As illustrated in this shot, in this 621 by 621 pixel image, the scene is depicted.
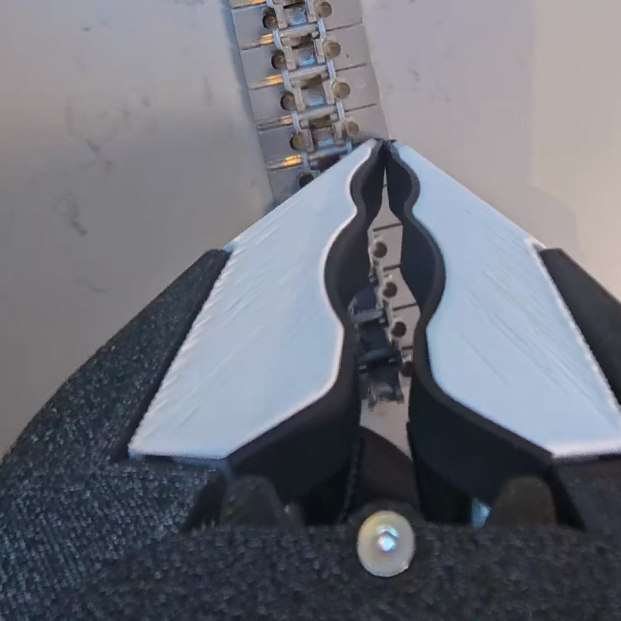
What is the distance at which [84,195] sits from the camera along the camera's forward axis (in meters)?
0.169

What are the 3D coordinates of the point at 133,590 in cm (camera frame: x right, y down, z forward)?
(-1.5, 2.4, 5.8)

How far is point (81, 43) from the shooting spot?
15.8 cm

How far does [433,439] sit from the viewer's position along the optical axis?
0.256 ft

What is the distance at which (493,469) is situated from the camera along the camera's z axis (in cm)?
7.2

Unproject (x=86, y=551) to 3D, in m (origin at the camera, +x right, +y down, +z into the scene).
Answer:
(-0.021, 0.023, 0.065)

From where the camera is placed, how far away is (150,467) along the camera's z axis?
71 millimetres

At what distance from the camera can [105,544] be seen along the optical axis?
6.5cm

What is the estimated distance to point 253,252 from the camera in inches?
3.83

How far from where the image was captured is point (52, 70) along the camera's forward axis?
162 mm

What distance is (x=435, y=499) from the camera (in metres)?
0.165
